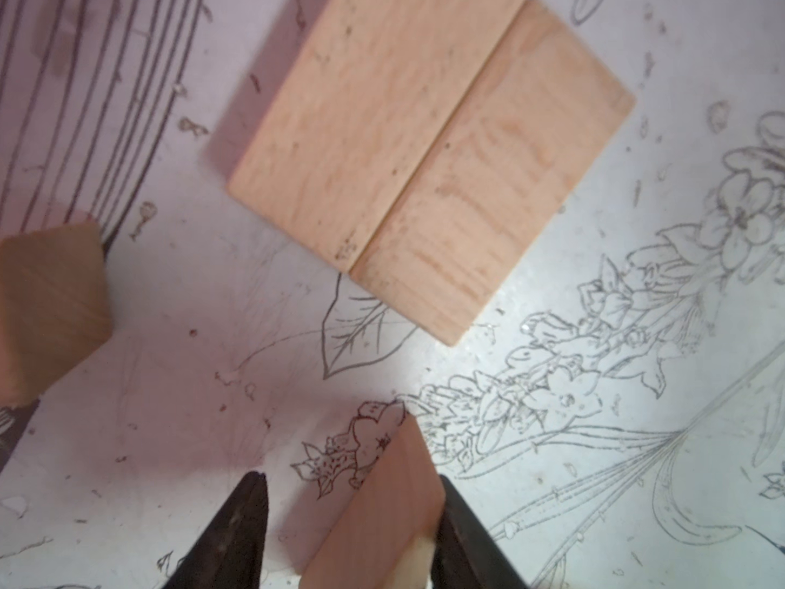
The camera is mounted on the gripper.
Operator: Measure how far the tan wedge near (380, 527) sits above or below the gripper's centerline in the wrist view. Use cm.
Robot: It's 0.3cm down.
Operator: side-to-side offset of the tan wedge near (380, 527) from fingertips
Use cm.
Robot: 0.8cm right, approximately.
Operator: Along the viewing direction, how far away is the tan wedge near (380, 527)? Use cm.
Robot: Its depth is about 9.1cm.
